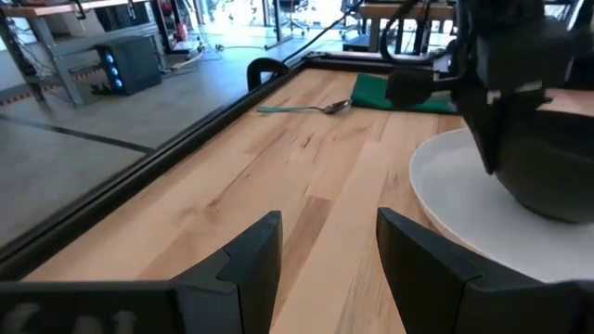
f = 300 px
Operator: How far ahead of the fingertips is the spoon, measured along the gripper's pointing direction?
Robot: 44.0 cm.
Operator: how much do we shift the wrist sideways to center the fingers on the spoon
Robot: Right 5.7 cm.
